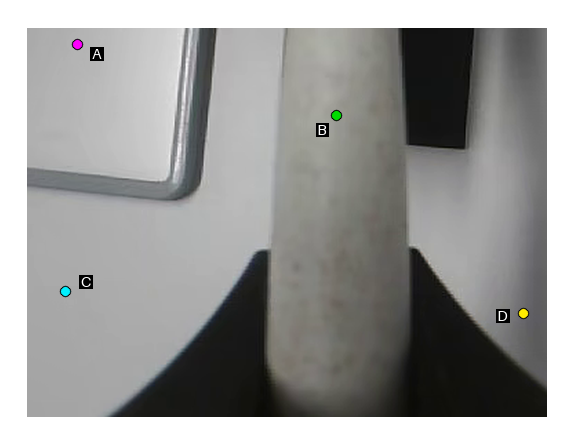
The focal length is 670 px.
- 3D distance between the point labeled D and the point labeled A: 22.3cm
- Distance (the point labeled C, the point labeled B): 25.7cm
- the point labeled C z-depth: 31.8cm
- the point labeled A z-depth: 30.3cm
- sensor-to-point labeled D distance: 27.3cm
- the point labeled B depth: 8.8cm
